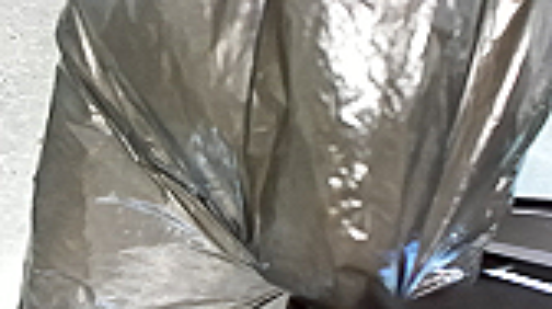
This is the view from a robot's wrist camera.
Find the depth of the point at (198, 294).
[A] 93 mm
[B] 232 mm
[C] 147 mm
C
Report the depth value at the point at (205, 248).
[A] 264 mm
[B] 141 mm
B
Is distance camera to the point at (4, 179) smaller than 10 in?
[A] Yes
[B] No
B
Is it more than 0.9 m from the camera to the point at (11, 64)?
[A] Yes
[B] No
B
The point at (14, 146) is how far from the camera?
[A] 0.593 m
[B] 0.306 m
A
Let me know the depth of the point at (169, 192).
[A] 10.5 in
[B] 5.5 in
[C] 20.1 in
B
